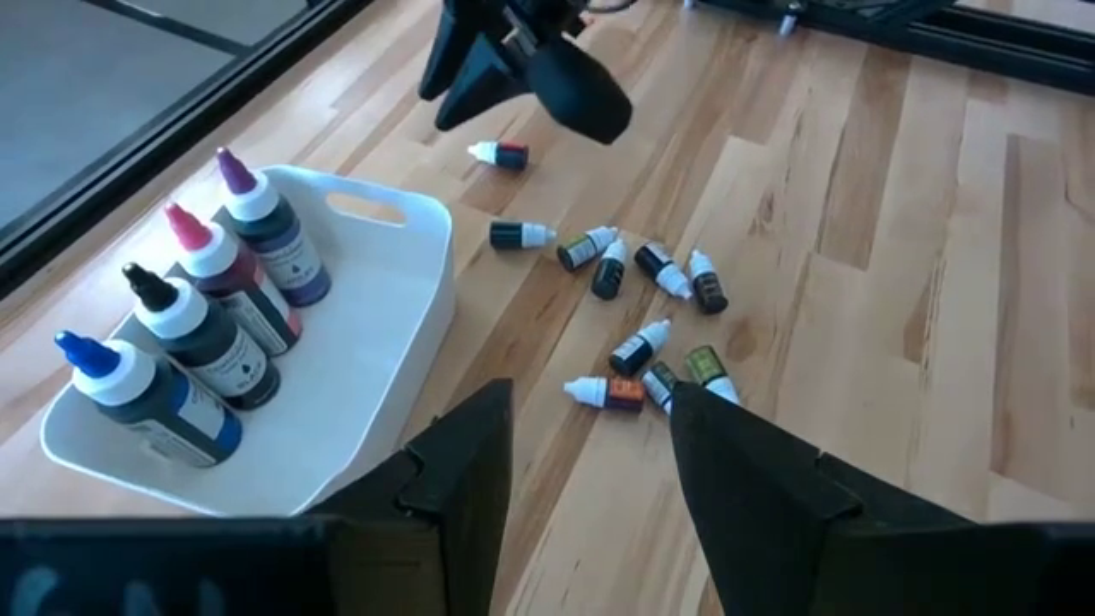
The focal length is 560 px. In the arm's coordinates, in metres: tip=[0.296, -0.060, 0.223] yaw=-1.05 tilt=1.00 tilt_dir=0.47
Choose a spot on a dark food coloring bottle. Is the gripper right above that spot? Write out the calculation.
Dark food coloring bottle: at (192, 325)
Where the gripper would land: (543, 608)
Gap right in the picture ≈ -0.178 m
Gap up in the picture ≈ 0.109 m
Picture right, in the arm's axes = (cos(yaw), sin(yaw)) = (cos(-1.05), sin(-1.05)) = (0.498, -0.867)
Picture up, in the arm's axes = (-sin(yaw), cos(yaw)) = (0.867, 0.498)
Move = gap right · picture right + gap up · picture up = -0.178 · (0.498, -0.867) + 0.109 · (0.867, 0.498) = (0.006, 0.209) m
Target = tip + move = (0.296, -0.060) + (0.006, 0.209) = (0.302, 0.149) m
Distance to move = √(0.006² + 0.209²) = 0.209 m
Lined up (within 0.02 m)? 0.209 ≥ 0.02, so no
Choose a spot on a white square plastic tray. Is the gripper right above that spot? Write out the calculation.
White square plastic tray: at (320, 435)
Where the gripper would land: (543, 608)
Gap right in the picture ≈ -0.133 m
Gap up in the picture ≈ 0.091 m
Picture right, in the arm's axes = (cos(yaw), sin(yaw)) = (cos(-1.05), sin(-1.05)) = (0.498, -0.867)
Picture up, in the arm's axes = (-sin(yaw), cos(yaw)) = (0.867, 0.498)
Move = gap right · picture right + gap up · picture up = -0.133 · (0.498, -0.867) + 0.091 · (0.867, 0.498) = (0.013, 0.161) m
Target = tip + move = (0.296, -0.060) + (0.013, 0.161) = (0.309, 0.101) m
Distance to move = √(0.013² + 0.161²) = 0.162 m
Lined up (within 0.02 m)? 0.162 ≥ 0.02, so no
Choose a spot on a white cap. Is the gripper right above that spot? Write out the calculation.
White cap: at (115, 387)
Where the gripper would land: (543, 608)
Gap right in the picture ≈ -0.196 m
Gap up in the picture ≈ 0.071 m
Picture right, in the arm's axes = (cos(yaw), sin(yaw)) = (cos(-1.05), sin(-1.05)) = (0.498, -0.867)
Picture up, in the arm's axes = (-sin(yaw), cos(yaw)) = (0.867, 0.498)
Move = gap right · picture right + gap up · picture up = -0.196 · (0.498, -0.867) + 0.071 · (0.867, 0.498) = (-0.036, 0.205) m
Target = tip + move = (0.296, -0.060) + (-0.036, 0.205) = (0.260, 0.145) m
Distance to move = √((-0.036)² + 0.205²) = 0.208 m
Lined up (within 0.02 m)? 0.208 ≥ 0.02, so no
